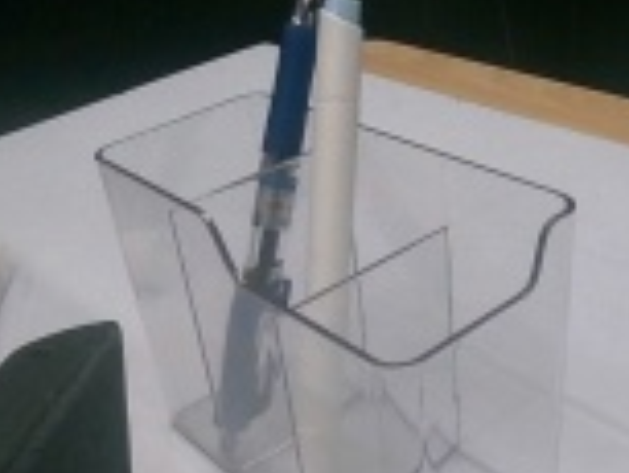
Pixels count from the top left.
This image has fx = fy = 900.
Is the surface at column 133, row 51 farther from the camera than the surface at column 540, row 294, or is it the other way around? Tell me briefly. The surface at column 133, row 51, I'd say.
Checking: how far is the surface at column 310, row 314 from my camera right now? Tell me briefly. Estimated at 21.8 centimetres.
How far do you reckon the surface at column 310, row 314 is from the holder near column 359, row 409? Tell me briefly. Approximately 3.3 centimetres.
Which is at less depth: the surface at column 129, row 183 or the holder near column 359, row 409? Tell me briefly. The holder near column 359, row 409.
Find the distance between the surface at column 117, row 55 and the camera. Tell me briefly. Roughly 90.5 centimetres.
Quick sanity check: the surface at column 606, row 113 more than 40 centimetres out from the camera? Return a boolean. True
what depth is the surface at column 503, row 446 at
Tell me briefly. Approximately 21.4 centimetres.
